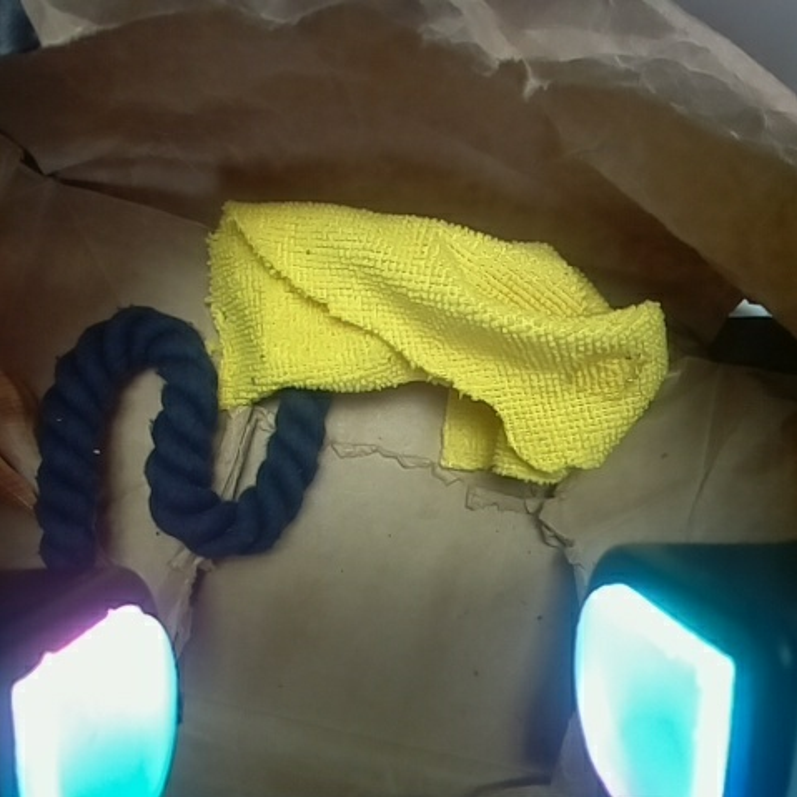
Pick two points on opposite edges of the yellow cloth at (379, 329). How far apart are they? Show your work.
Real size ~ 13.7 cm
Edge pixels: (210, 292), (655, 391)
Apparent size = sqrt((655 - 210)**2 + (391 - 292)**2) = 456 px
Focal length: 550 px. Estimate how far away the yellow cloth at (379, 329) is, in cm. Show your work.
Distance = focal length * real size / apparent size = 550 * 13.7 / 456 = 16.5 cm
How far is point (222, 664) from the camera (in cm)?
17.1
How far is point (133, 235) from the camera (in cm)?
19.4
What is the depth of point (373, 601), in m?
0.171
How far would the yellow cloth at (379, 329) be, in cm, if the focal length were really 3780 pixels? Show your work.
Distance = focal length * real size / apparent size = 3780 * 13.7 / 456 = 113.6 cm
